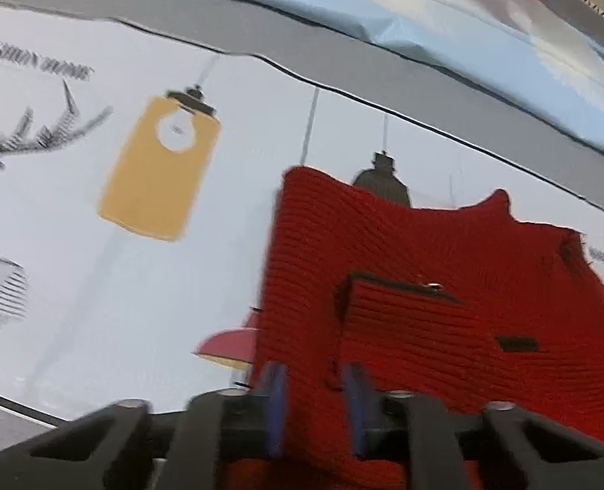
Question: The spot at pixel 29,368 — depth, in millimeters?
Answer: 221

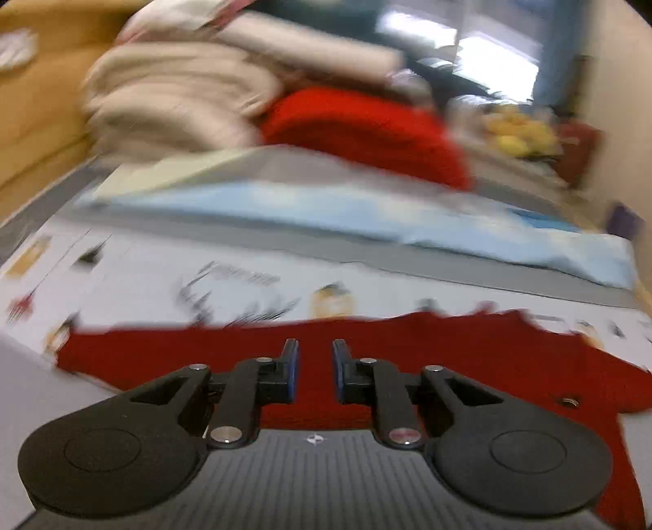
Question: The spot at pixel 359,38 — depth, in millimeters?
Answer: 675

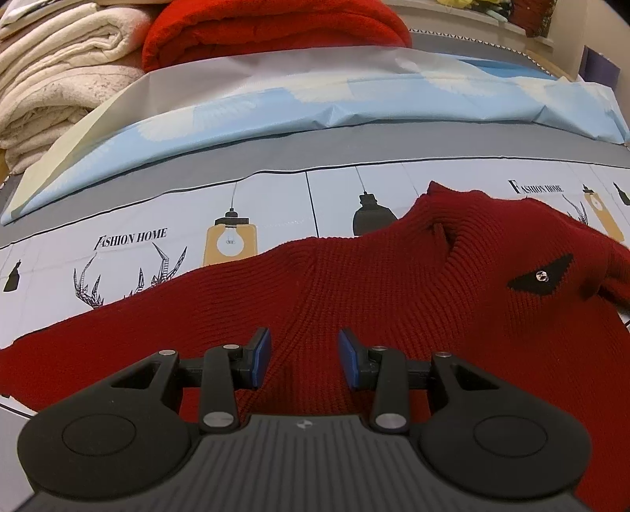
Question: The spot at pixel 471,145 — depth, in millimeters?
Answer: 402

